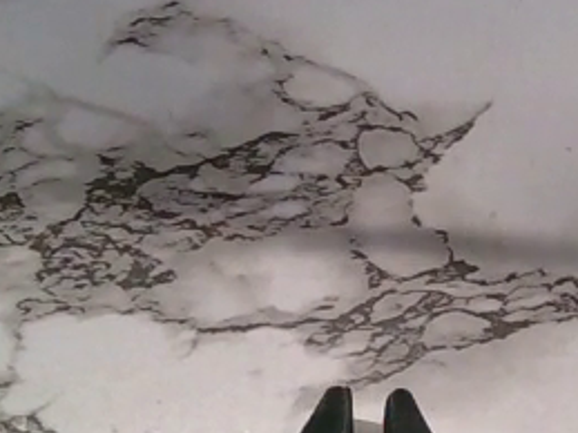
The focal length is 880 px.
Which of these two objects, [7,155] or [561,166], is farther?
[561,166]

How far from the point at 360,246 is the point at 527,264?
0.039 meters

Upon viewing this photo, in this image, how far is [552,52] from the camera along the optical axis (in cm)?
17.7

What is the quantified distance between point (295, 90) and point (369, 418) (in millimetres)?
69

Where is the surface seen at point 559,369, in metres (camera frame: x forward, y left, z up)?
(0.198, -0.063, -0.036)

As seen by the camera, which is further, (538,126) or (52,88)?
(538,126)

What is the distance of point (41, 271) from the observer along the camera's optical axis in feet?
0.548

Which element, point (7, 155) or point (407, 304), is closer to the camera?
point (7, 155)

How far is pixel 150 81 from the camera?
0.162 meters

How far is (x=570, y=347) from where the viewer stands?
19.7 centimetres

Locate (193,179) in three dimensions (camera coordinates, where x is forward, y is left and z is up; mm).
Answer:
(169, 18, 7)

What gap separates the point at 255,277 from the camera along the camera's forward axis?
0.578 ft

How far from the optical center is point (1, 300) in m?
0.167

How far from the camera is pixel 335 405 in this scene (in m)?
0.131

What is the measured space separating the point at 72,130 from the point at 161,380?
0.171 feet

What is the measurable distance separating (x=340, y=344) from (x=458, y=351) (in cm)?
2.8

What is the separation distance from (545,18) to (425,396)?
8.4 centimetres

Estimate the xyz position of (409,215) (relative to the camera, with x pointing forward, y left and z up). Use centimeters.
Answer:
(18.0, -2.5, 0.0)

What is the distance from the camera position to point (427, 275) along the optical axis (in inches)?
7.25

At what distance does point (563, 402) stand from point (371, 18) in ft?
0.331

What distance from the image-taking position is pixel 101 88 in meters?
0.161
